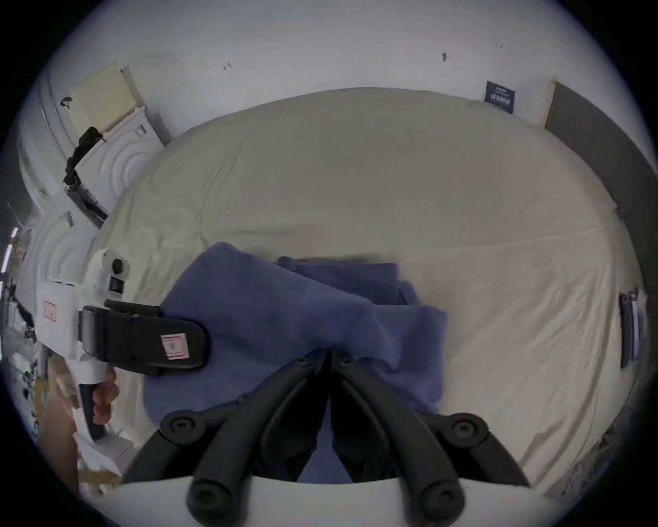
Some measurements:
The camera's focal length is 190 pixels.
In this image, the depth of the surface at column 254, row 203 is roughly twenty-three centimetres.
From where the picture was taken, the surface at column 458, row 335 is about thirteen centimetres away.
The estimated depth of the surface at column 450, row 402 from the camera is eleven centimetres.
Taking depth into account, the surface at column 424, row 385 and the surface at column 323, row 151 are thirty-two centimetres apart.
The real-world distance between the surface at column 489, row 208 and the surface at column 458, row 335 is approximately sixteen centimetres.
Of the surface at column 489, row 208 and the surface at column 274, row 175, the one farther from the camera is the surface at column 274, row 175.
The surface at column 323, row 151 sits twenty-eight centimetres from the camera.
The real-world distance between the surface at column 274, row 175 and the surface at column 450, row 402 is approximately thirty-three centimetres.
